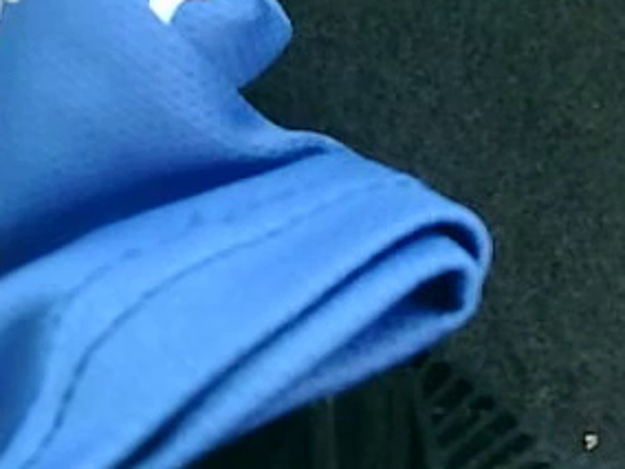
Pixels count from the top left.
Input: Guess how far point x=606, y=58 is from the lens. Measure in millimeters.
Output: about 136 mm
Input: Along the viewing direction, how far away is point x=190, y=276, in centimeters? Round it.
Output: about 10 cm
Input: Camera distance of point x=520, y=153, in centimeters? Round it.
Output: about 14 cm
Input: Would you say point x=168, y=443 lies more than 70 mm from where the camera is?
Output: yes
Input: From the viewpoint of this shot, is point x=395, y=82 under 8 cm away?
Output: no
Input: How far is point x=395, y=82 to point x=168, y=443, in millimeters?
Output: about 66 mm
